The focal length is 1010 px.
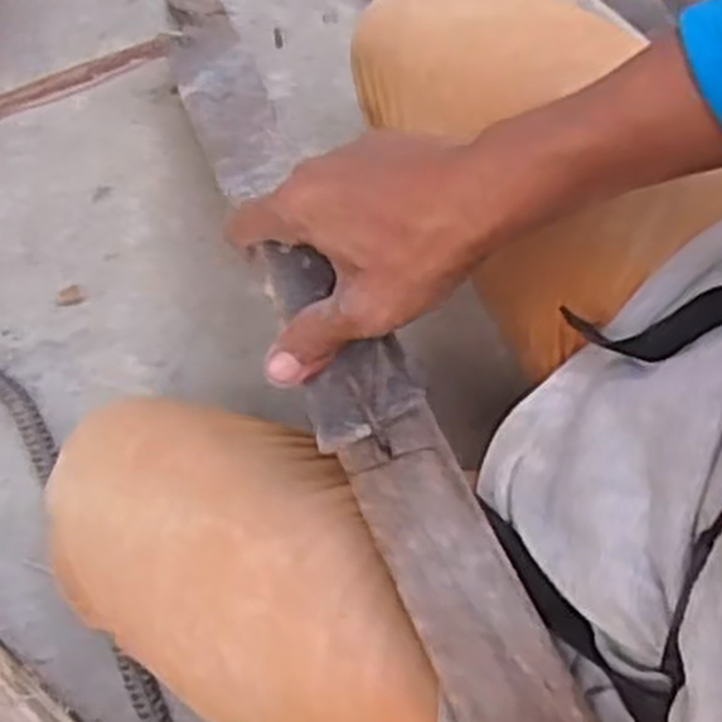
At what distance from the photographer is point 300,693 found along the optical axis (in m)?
0.469

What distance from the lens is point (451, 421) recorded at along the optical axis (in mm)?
781

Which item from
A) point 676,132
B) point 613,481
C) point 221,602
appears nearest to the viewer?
point 676,132

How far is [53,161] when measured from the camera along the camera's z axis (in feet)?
2.616

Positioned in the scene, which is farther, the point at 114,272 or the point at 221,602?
the point at 114,272

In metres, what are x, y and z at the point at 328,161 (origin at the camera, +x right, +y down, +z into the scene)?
(-0.016, -0.092, 0.461)

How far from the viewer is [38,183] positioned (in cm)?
79.1

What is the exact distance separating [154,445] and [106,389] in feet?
0.579

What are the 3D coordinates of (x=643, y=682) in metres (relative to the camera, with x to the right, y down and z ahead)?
(0.108, 0.124, 0.401)

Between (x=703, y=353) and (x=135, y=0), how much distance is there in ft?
2.034

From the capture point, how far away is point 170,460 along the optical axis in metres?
0.561

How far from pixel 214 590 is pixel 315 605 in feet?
0.180

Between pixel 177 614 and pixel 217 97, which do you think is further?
pixel 217 97

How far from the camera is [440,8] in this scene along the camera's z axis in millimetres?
608

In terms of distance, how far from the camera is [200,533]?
1.702ft

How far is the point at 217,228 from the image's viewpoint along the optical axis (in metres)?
0.809

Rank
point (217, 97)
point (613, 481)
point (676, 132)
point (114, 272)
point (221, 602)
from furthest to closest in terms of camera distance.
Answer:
point (114, 272), point (217, 97), point (221, 602), point (613, 481), point (676, 132)

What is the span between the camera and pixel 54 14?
83.9 cm

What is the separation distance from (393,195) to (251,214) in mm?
70

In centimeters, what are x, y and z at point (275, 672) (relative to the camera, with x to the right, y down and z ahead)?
(-4.1, 14.6, 47.4)

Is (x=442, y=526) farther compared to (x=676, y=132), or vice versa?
(x=442, y=526)

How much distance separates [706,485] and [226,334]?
0.438 meters

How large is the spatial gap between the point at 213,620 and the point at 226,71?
0.399 metres
